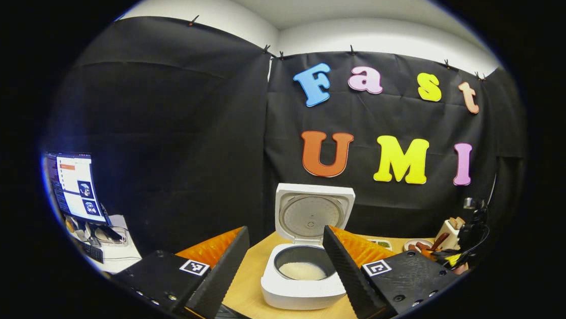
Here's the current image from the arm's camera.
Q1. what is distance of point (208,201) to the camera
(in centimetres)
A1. Depth: 78.4 cm.

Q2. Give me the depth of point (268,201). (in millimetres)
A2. 1047 mm, roughly.

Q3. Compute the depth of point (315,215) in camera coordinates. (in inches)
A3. About 17.5 in from the camera.

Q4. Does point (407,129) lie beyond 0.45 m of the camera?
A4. Yes.

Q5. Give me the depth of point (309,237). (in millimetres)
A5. 476 mm, roughly.

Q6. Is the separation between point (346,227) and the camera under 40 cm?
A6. No.

